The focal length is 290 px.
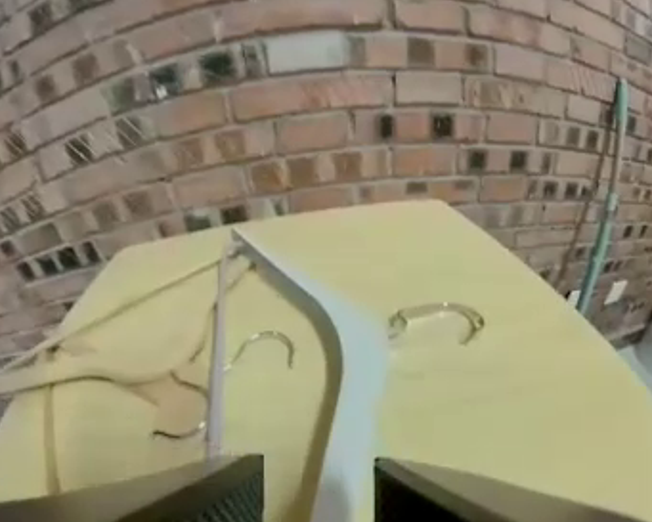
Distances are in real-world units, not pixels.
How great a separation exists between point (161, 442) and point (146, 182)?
423 millimetres

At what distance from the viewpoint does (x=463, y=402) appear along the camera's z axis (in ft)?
0.577

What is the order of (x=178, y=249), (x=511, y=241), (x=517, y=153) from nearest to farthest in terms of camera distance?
(x=178, y=249), (x=517, y=153), (x=511, y=241)

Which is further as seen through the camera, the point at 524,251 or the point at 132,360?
the point at 524,251

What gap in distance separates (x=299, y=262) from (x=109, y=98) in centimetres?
39.0

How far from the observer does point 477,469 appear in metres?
0.134

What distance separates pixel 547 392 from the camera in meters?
0.172

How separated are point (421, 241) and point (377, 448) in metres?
0.290

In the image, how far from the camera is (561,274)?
2.239 feet

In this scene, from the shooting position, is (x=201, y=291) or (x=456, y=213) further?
(x=456, y=213)

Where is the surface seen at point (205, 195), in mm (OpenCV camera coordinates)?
(-200, -114, 469)

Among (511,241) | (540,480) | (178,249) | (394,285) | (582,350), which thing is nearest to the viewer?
(540,480)

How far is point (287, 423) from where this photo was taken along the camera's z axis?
17.3 cm

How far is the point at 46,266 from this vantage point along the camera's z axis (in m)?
0.461

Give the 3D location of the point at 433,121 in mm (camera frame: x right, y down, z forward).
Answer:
(177, -237, 464)

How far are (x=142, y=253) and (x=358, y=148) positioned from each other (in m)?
0.399

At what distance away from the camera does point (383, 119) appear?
1.491ft

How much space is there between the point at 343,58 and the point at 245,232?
1.001 feet

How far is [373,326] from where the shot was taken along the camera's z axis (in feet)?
0.820

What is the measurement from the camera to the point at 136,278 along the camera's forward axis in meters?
0.373

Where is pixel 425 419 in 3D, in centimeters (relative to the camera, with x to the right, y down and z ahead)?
(6.8, 10.3, 16.8)

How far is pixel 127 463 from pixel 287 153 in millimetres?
448

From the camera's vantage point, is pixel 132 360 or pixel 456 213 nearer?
pixel 132 360
